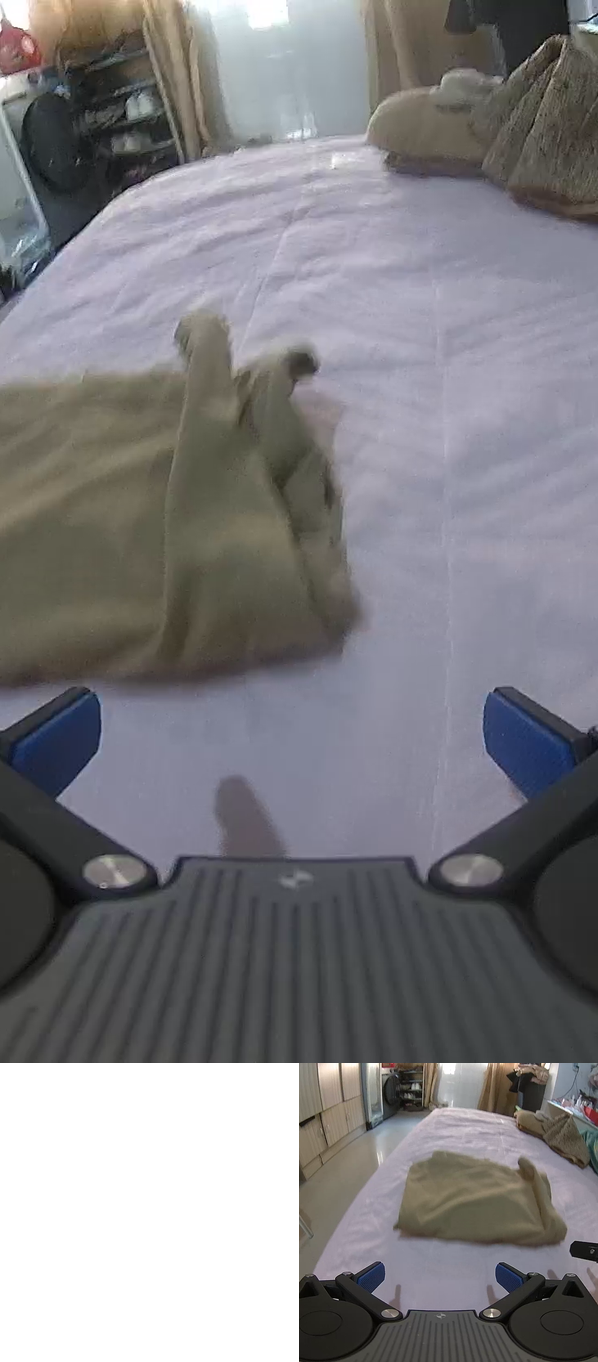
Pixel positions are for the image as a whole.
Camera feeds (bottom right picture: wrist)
Q1. What distance is the point at <378, 1186> from the camera at?
A1. 13.5 inches.

Q2. Next, the distance between the point at <466, 1245> and the point at <446, 1084>.
A2. 126.4 inches.

Q3. Report the depth value at the olive garment at pixel <473, 1198>.
A3. 10.2 inches.

Q4. Estimate the distance from the camera to the point at <557, 1324>.
A4. 1.7 inches.

Q5. From where this photo was taken, how far away is the point at <466, 1245>?
A5. 9.7 inches.

Q6. How much larger is the depth of the point at <343, 1176> than that of the point at <536, 1194>?
A6. 36.2 inches.

